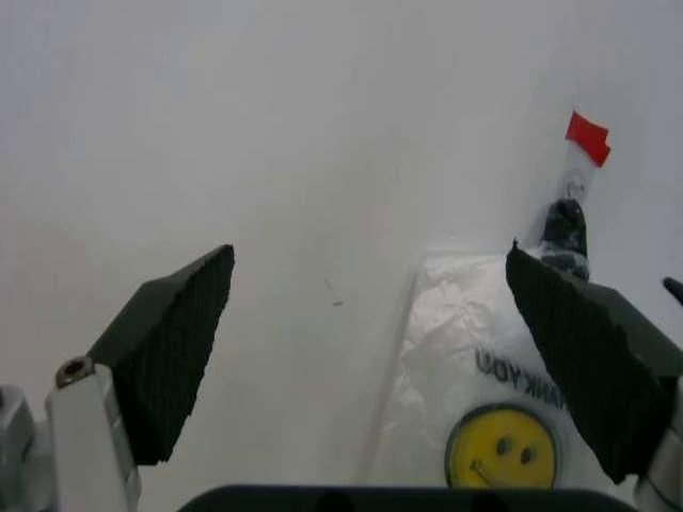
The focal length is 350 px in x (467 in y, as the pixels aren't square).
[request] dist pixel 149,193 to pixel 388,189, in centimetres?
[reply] 26.2cm.
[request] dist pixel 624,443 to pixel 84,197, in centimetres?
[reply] 44.6cm.
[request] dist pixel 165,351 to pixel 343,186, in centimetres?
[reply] 31.8cm.
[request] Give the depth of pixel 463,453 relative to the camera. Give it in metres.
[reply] 0.383m.
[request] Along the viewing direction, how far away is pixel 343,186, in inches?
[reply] 15.4in.
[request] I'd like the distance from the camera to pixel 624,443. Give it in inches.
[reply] 3.0in.
